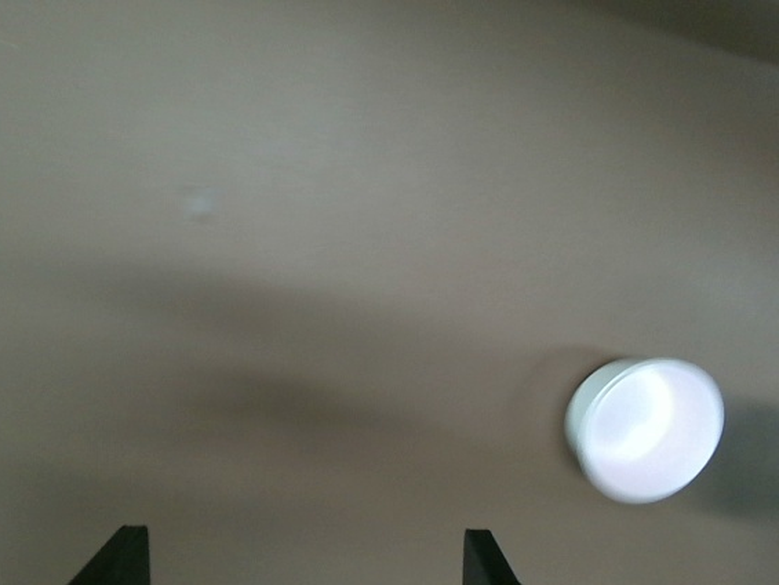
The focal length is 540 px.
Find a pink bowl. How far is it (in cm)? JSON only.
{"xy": [641, 431], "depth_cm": 47.1}
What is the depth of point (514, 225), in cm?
43.5
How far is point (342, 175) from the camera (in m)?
0.411
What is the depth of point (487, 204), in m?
0.428
